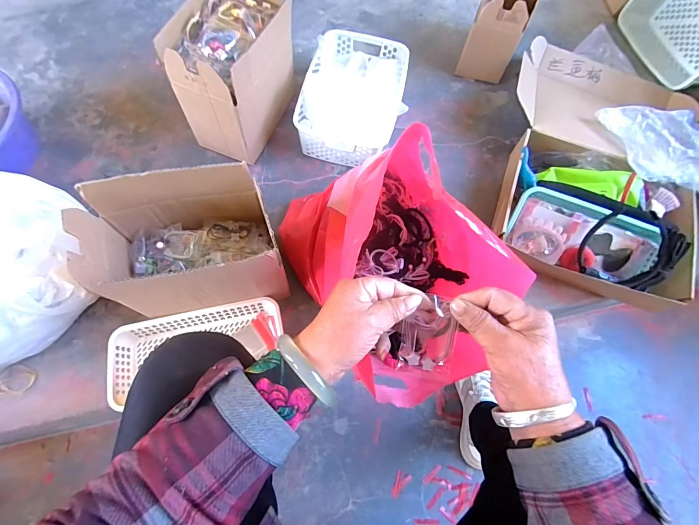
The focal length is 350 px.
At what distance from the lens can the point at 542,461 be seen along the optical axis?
261 millimetres

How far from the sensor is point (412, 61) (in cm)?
87.7

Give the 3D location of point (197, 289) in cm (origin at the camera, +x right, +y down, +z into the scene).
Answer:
(-21.8, 3.9, 50.0)

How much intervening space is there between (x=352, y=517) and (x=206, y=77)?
81.9 cm

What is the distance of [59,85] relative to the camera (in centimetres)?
78.9

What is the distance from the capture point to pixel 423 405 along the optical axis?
76.3 cm

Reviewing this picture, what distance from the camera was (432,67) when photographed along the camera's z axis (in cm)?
88.8

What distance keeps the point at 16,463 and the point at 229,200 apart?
697 millimetres

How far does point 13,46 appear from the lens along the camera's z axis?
0.806 m

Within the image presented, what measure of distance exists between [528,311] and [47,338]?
67.9cm

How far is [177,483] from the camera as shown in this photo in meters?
0.245

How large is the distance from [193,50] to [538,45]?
793mm

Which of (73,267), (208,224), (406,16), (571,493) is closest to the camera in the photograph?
(571,493)

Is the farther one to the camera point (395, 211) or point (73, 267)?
point (395, 211)

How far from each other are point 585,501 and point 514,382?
0.275 feet

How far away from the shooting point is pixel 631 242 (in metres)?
0.641

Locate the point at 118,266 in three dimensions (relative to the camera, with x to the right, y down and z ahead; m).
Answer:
(-0.340, 0.005, 0.514)

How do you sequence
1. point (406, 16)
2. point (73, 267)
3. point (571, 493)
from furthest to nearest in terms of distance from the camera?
point (406, 16) > point (73, 267) > point (571, 493)

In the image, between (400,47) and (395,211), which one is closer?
(395,211)

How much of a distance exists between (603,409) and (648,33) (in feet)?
3.429

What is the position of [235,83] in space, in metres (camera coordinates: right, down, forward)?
(-0.182, -0.284, 0.560)

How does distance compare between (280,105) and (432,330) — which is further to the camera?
(280,105)

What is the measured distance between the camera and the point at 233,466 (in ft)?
0.838
